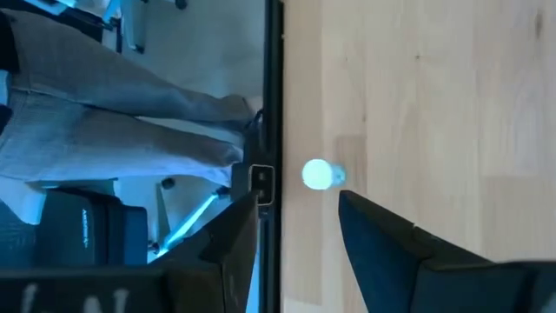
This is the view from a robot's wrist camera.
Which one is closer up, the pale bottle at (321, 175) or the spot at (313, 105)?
the pale bottle at (321, 175)
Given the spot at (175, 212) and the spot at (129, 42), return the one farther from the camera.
the spot at (129, 42)
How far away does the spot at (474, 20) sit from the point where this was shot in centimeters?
24.9 centimetres
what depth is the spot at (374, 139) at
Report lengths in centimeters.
28.2 centimetres
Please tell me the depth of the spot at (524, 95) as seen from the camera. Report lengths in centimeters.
22.8 centimetres
